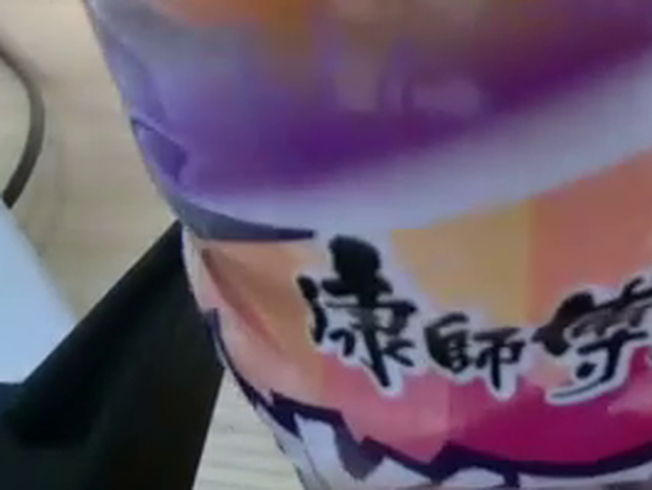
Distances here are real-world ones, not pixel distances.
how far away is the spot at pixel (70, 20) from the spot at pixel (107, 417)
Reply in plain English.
They're about 15.6 inches apart.
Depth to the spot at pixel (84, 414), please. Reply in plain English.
I'd say 3.4 inches.
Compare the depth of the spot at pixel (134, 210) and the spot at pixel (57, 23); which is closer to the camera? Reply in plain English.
The spot at pixel (134, 210), by the look of it.
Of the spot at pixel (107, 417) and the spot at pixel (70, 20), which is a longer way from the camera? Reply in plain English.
My answer is the spot at pixel (70, 20).
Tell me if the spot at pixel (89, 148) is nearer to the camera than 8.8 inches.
nope
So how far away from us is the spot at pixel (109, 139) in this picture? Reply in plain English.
14.0 inches.
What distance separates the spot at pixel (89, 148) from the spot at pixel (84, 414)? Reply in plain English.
11.0 inches or so.
